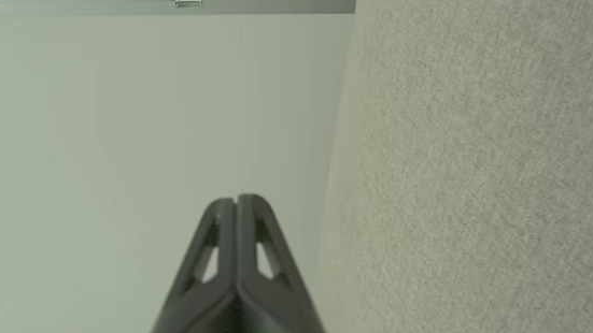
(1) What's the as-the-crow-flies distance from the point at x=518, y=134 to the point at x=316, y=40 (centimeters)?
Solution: ~53.6 cm
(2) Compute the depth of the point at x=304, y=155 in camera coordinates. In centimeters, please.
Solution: ~80.6 cm
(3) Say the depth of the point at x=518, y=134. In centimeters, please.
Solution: ~21.1 cm
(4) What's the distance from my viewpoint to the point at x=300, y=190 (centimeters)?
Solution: ~83.0 cm
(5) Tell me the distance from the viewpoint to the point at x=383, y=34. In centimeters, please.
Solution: ~33.7 cm
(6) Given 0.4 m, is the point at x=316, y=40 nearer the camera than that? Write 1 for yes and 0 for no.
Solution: 0
